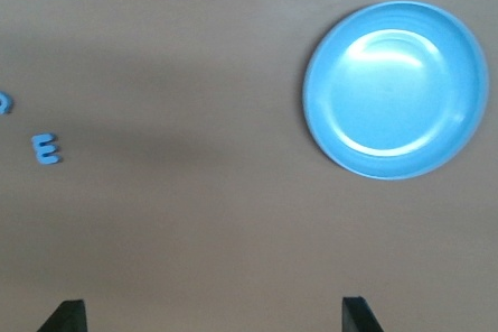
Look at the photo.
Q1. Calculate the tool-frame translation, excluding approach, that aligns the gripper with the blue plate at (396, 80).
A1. 7.4 in right and 3.8 in up

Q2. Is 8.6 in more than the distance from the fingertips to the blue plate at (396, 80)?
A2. Nope

